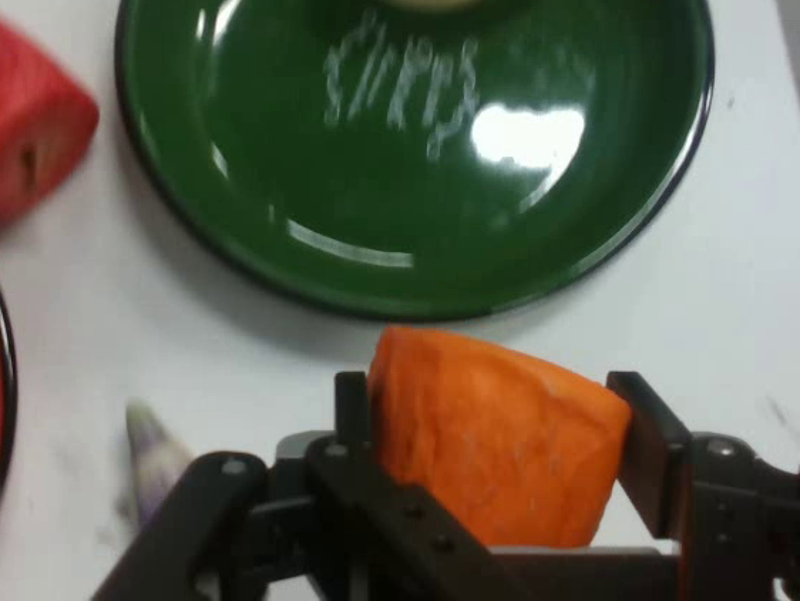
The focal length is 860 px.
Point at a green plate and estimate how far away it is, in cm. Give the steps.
Location: (393, 165)
Opposite edges: (125, 118), (705, 118)
Size in pixels = 705 − 125 = 580 px
Actual size ≈ 21.5 cm
Depth = focal length × actual size / size in pixels = 860 × 21.5 / 580 = 31.9 cm
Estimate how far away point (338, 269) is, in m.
0.328
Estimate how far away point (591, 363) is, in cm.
33.2
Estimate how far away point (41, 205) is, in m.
0.352
